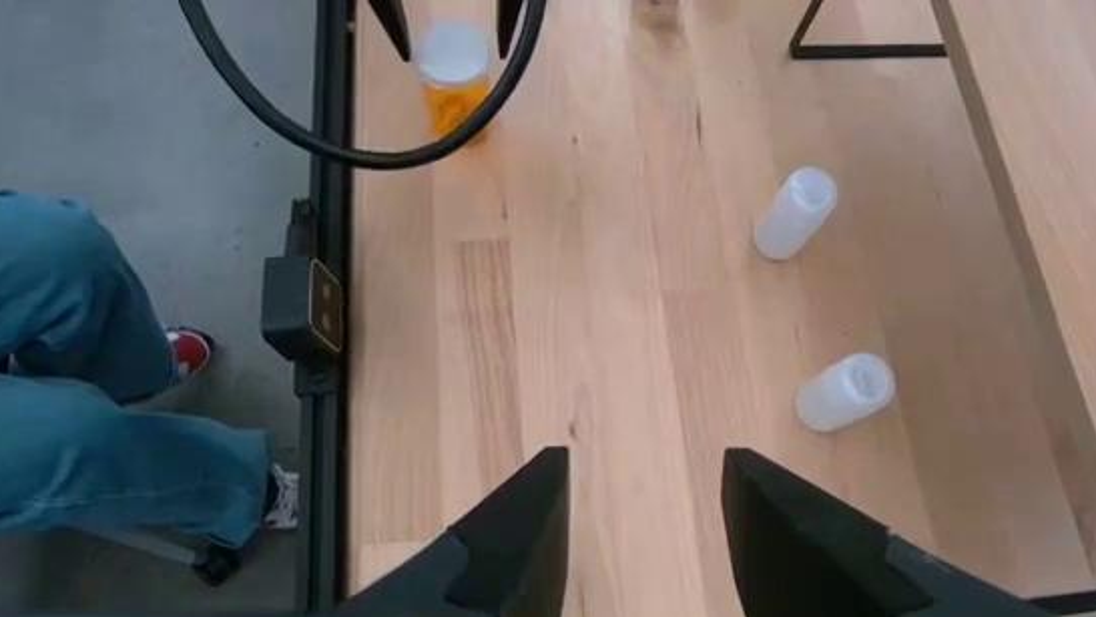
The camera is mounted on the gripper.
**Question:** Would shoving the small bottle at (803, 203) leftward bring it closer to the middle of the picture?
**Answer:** yes

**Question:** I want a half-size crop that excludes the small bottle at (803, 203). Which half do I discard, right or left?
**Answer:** right

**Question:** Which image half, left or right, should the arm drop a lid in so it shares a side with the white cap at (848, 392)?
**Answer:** right

